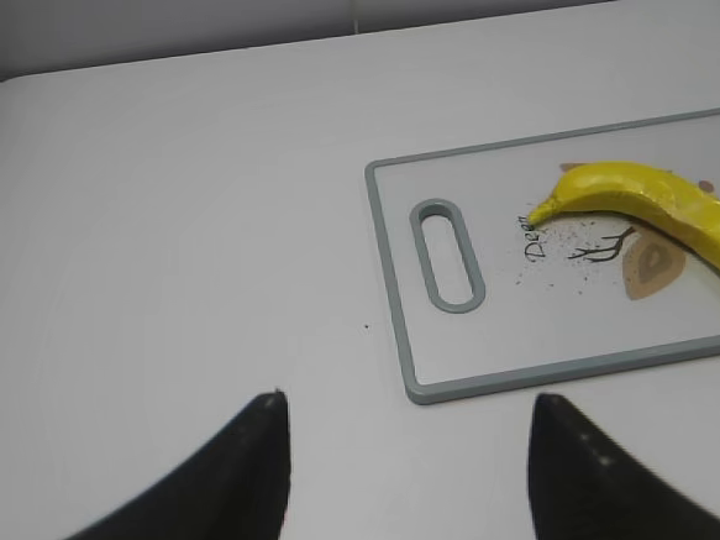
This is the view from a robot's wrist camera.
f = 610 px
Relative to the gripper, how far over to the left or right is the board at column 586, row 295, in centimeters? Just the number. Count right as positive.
+11.9
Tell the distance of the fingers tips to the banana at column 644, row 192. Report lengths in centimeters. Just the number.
34.5
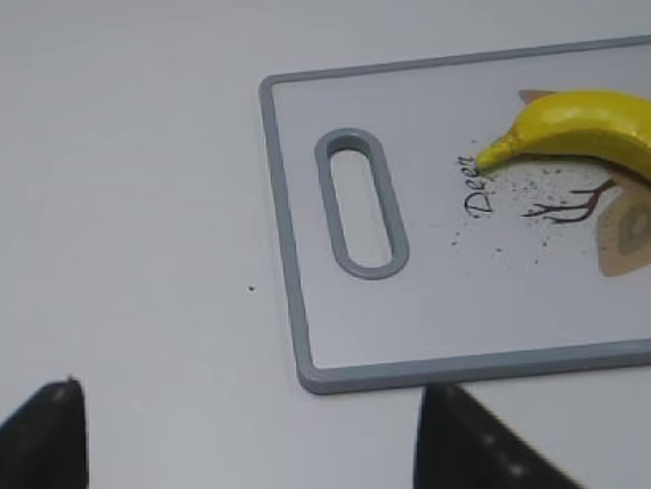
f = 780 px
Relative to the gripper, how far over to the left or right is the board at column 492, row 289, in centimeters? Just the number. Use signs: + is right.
+12.1
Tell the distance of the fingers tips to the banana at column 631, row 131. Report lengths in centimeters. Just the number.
35.0
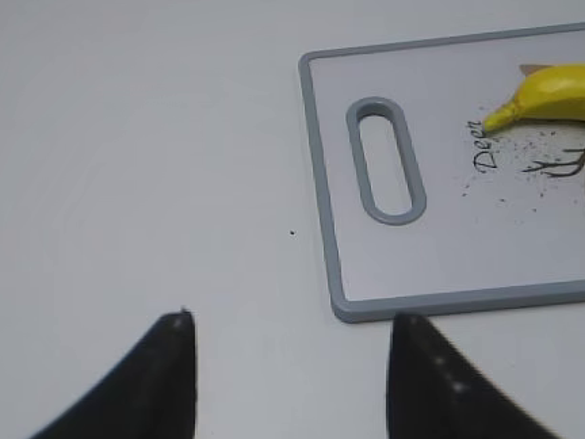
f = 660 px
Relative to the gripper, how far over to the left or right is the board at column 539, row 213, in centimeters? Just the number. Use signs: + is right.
+14.7
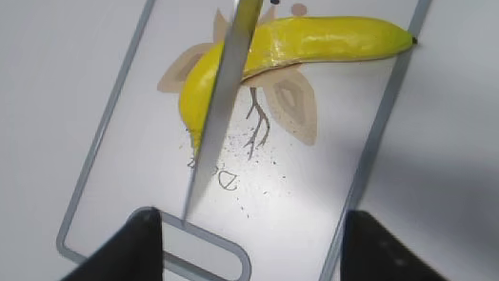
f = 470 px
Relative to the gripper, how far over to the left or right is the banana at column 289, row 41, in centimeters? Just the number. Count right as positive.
+3.1
